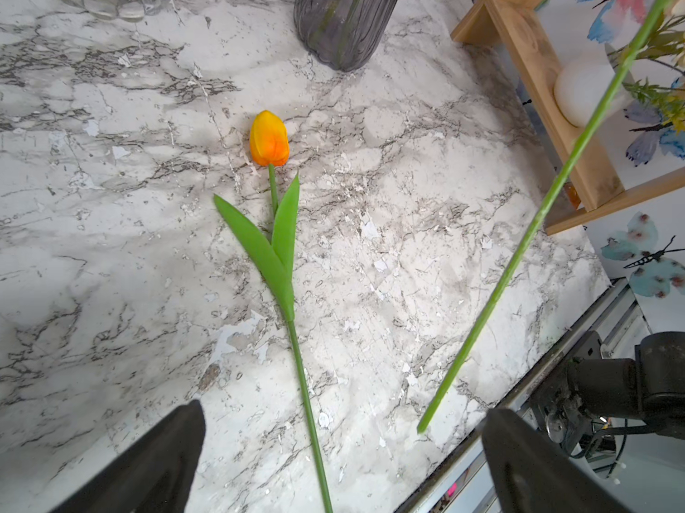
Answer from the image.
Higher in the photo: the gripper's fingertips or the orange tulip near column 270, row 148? the orange tulip near column 270, row 148
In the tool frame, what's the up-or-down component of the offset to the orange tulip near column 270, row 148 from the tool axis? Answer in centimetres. up 4.3
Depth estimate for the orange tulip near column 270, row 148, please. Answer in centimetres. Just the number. 25.5
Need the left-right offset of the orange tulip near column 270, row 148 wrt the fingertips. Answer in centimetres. left 6.0
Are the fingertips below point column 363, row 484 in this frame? no
